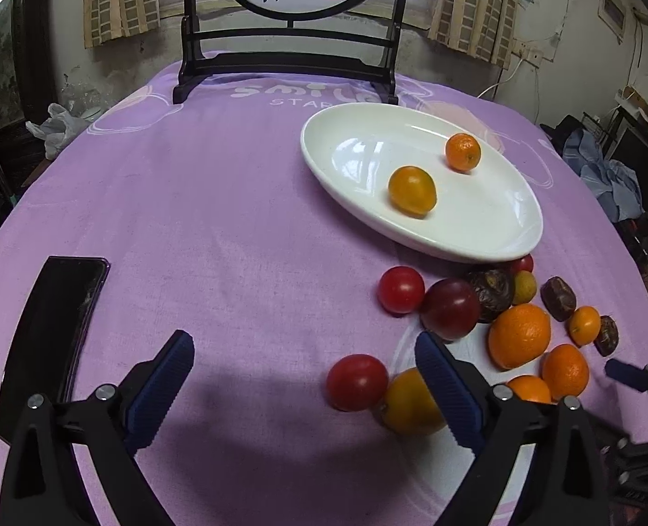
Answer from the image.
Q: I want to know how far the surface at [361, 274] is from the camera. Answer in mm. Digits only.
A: 192
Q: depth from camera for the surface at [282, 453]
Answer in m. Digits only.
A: 0.118
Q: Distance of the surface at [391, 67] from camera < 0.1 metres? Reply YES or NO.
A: NO
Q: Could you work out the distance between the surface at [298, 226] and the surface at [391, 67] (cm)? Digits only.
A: 35.9
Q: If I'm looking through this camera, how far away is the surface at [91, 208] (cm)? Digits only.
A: 19.1
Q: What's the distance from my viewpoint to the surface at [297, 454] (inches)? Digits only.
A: 4.7
